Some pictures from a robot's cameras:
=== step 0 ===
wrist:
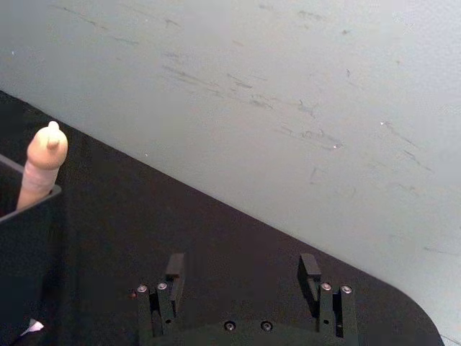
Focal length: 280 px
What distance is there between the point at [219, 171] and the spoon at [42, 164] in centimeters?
about 31.6 cm
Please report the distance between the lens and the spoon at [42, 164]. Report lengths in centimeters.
about 14.0 cm
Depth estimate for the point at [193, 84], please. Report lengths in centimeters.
about 41.1 cm
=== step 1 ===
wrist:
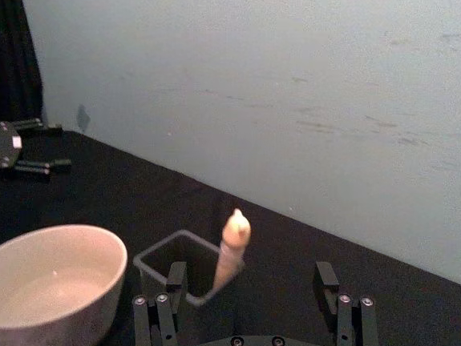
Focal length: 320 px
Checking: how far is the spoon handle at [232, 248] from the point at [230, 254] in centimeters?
about 0.5 cm
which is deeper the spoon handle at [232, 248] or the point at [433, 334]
the point at [433, 334]
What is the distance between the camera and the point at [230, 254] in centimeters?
about 20.3 cm
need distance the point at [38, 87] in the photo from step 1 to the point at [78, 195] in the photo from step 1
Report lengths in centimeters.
about 55.0 cm
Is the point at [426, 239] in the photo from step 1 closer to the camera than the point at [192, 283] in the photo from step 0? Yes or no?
no
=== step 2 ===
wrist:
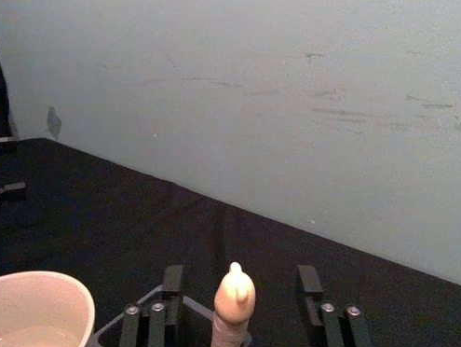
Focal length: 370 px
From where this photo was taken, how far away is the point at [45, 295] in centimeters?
about 29.6 cm
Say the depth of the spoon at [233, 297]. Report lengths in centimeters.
about 14.8 cm
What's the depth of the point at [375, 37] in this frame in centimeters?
about 35.4 cm
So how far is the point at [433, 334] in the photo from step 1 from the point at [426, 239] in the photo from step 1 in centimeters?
about 12.3 cm
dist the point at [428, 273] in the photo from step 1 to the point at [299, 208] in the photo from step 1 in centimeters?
about 19.7 cm
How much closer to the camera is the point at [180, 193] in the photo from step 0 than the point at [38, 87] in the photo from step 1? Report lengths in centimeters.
48.9 cm
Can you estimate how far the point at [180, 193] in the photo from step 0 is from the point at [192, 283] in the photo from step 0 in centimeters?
about 15.5 cm
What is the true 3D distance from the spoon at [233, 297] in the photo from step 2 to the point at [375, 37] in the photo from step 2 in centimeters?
about 30.8 cm
